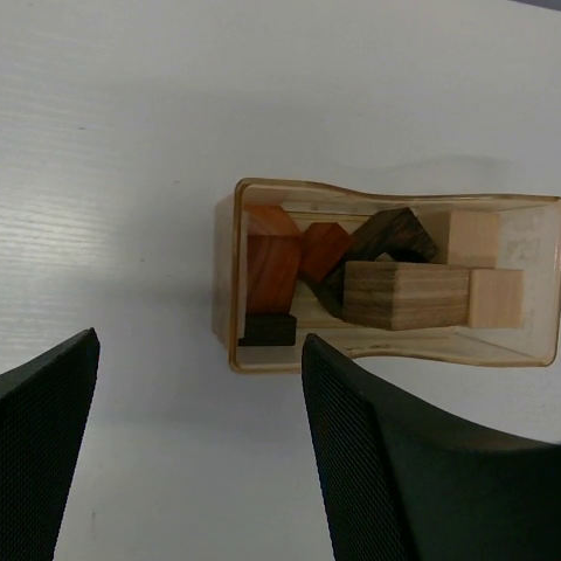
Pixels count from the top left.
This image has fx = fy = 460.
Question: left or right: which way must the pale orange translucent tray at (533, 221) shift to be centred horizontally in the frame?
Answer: Left

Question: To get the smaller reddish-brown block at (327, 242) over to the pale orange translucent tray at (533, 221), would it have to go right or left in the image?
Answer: Right

